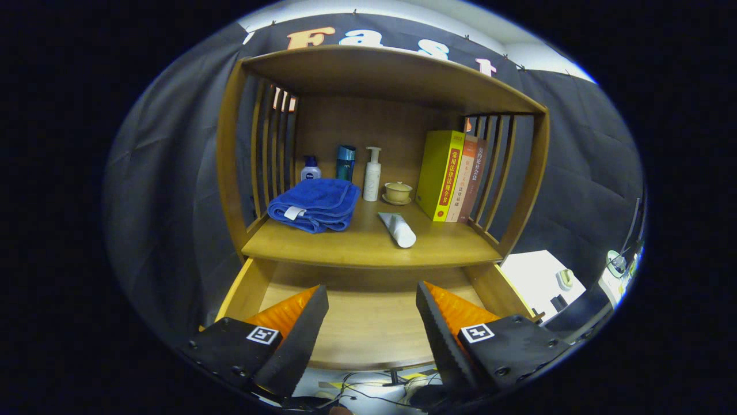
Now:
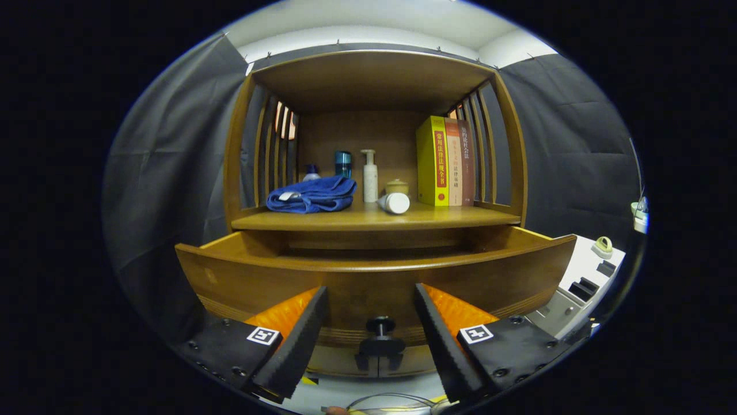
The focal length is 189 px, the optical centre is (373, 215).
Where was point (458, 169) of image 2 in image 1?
[463, 189]
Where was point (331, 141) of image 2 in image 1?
[334, 130]
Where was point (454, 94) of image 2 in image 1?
[482, 108]
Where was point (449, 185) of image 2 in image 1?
[451, 204]
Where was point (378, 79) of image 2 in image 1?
[405, 78]
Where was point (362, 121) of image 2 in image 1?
[371, 113]
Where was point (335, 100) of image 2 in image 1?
[347, 87]
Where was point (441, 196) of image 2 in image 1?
[440, 213]
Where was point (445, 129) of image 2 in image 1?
[462, 148]
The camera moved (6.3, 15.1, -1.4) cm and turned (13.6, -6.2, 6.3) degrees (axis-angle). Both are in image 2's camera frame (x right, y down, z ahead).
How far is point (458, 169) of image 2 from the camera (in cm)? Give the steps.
In image 1: (463, 189)
Lens distortion: too large to triangulate
Depth by eye: about 49.2 cm
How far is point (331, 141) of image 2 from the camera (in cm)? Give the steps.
In image 1: (334, 130)
Lens distortion: too large to triangulate
Depth by eye: about 63.9 cm
